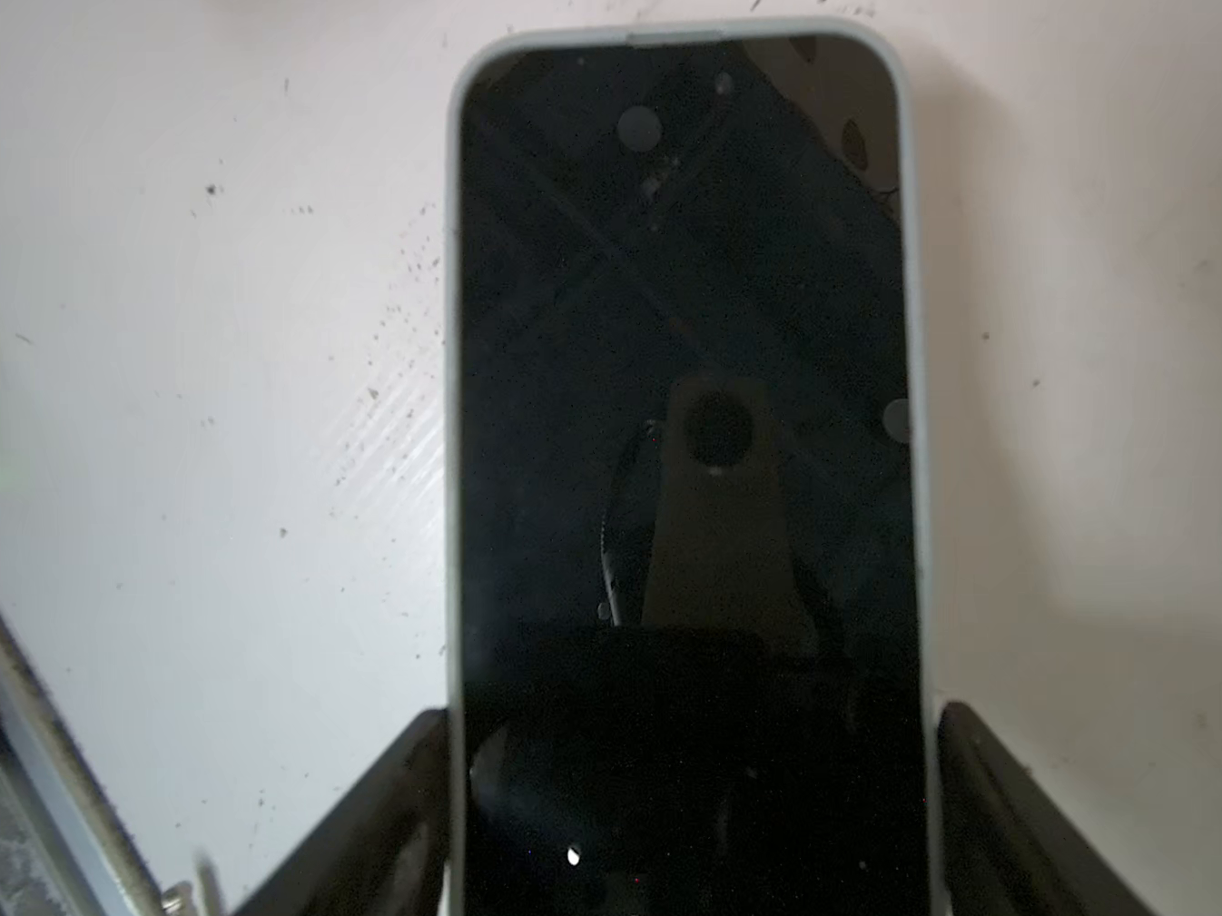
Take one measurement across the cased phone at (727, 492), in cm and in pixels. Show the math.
Actual size ≈ 7.1 cm
Opposite edges: (453, 502), (923, 485)
Apparent size = sqrt((923 - 453)^2 + (502 - 485)^2) = 470 px
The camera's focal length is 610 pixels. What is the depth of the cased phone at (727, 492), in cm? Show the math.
Distance from the camera = focal length * actual size / apparent size = 610 * 7.1 / 470 = 9.2 cm
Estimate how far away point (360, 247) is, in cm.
16.6
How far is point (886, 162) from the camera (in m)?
0.094
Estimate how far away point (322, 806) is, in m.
0.159
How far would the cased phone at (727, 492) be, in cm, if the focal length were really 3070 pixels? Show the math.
Distance from the camera = focal length * actual size / apparent size = 3070 * 7.1 / 470 = 46.4 cm
